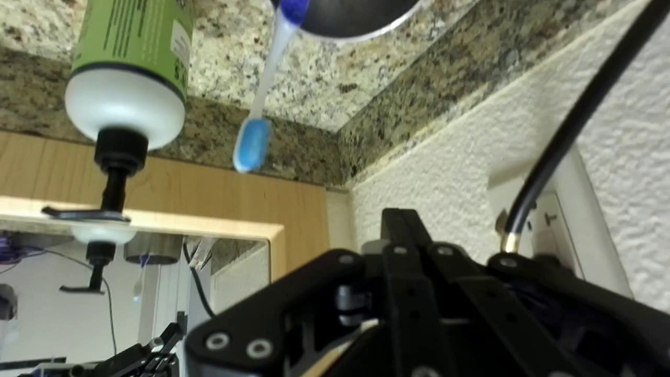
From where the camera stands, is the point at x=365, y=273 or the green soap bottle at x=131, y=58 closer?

It's the point at x=365, y=273.

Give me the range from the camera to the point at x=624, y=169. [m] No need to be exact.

Close to 0.23 m.

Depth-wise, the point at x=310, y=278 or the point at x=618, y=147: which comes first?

Closer: the point at x=310, y=278

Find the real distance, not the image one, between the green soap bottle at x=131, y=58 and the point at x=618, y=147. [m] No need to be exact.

Straight line: 0.30 m.

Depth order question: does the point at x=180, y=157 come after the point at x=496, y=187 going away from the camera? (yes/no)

Yes.

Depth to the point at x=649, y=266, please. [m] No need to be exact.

The camera is 0.21 m from the point at x=649, y=266.

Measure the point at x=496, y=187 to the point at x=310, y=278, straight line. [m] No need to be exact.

approx 0.23 m

